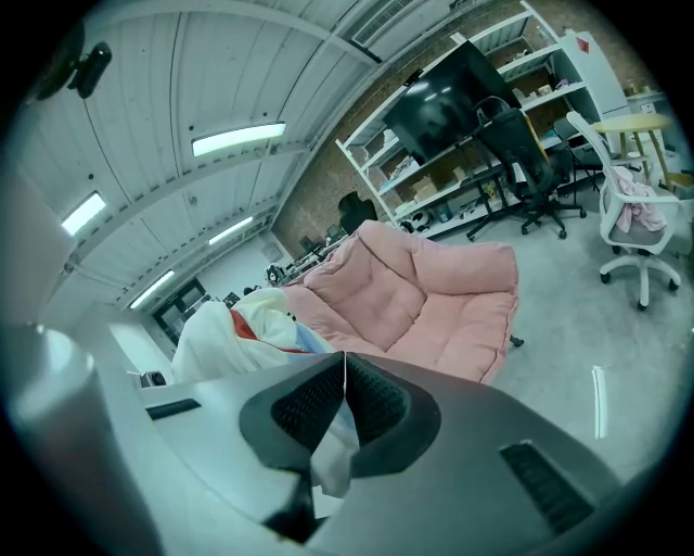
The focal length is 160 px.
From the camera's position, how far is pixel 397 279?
76.3 centimetres

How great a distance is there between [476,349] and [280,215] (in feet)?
17.899

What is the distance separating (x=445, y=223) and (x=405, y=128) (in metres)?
1.302

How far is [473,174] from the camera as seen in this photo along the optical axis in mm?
1258

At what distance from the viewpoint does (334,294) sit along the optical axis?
730 millimetres

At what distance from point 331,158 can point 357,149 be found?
0.720 m

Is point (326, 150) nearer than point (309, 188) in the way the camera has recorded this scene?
Yes

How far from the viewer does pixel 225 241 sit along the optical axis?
3.746 meters

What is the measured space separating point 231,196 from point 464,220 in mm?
4019

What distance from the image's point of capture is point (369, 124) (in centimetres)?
167.0

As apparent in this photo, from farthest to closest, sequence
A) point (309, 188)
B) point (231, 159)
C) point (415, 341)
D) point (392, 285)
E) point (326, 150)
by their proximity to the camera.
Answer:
point (309, 188) → point (326, 150) → point (231, 159) → point (392, 285) → point (415, 341)

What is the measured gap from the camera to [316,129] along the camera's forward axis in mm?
2540

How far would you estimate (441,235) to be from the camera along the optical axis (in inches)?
83.79

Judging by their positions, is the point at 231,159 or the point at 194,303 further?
the point at 194,303

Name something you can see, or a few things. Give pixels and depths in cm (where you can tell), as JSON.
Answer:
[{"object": "seat", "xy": [428, 294], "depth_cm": 69.8}, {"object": "cloth", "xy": [331, 451]}]

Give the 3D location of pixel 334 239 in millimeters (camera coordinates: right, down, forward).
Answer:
(-289, -839, 3769)

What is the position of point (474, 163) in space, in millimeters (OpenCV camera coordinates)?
(1740, -1528, 1644)

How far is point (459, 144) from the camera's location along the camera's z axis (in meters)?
1.237
